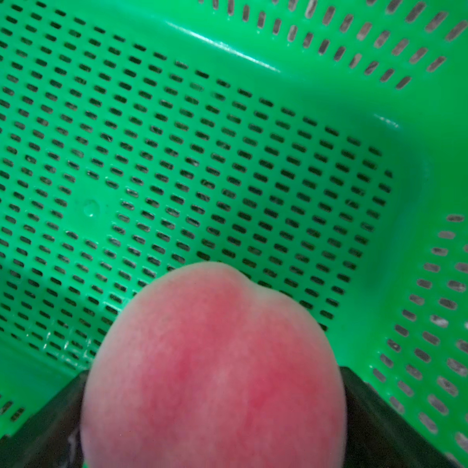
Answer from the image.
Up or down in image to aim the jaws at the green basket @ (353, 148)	up
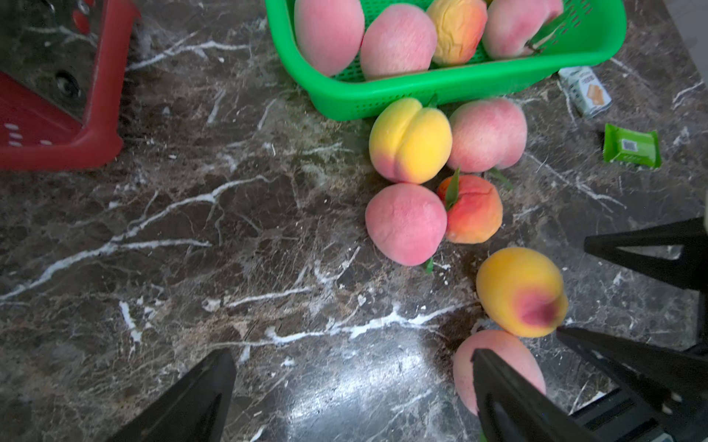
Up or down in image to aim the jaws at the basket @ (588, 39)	up
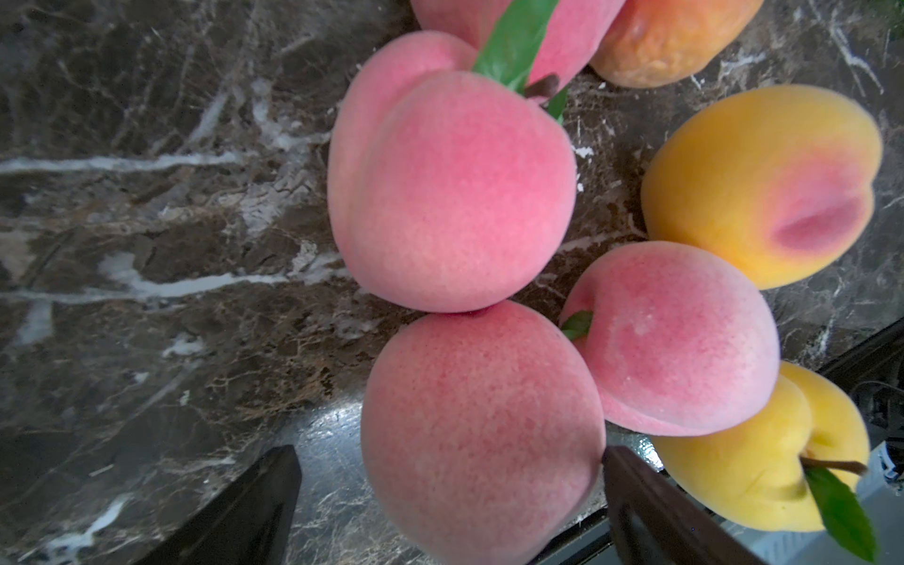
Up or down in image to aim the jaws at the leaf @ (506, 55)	up
